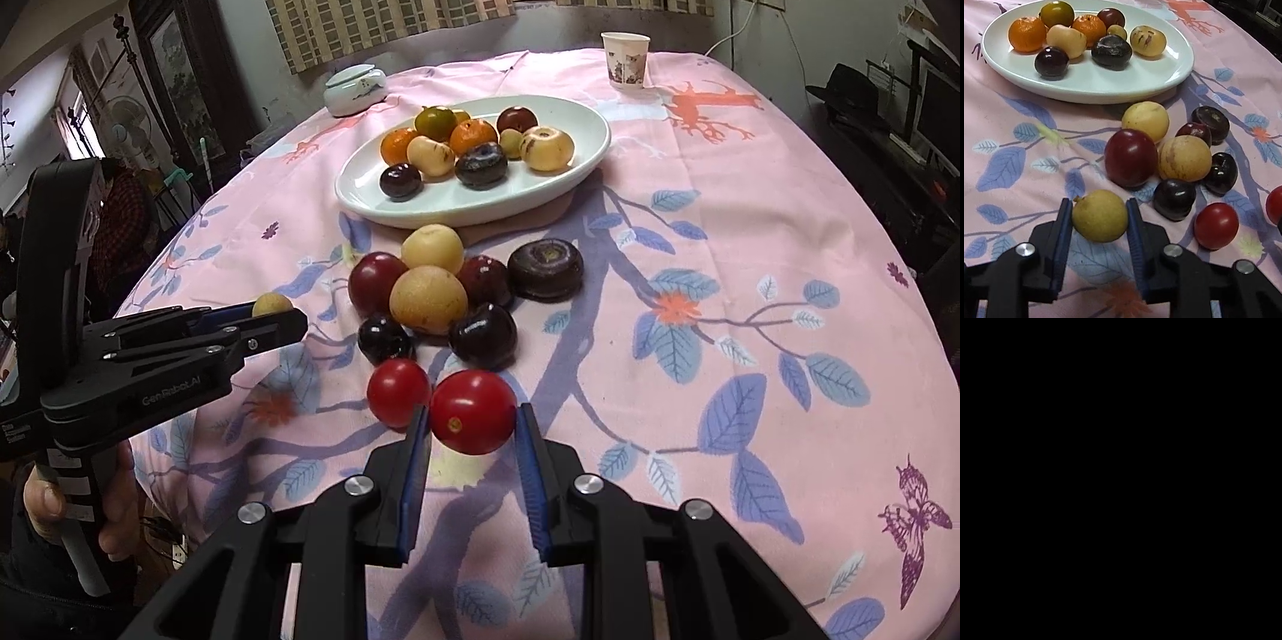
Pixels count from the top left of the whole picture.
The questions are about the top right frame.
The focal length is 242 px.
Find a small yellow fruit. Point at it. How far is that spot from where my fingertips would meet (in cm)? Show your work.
Where the fingertips would meet: at (1097, 206), depth ≈ 13.1 cm
Small yellow fruit: at (1100, 215), depth ≈ 10.6 cm
Forward = object depth - fingertip depth = 10.6 - 13.1 = -2.5 cm
Right of the fingertips ≈ 0.1 cm
Down from the fingertips ≈ -0.2 cm
Distance = sqrt(forward^2 + right^2 + down^2) = sqrt((-2.5)^2 + 0.1^2 + (-0.2)^2) = 2.5 cm
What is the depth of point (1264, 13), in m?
1.17
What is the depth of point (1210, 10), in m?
0.47
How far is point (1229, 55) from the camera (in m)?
0.34
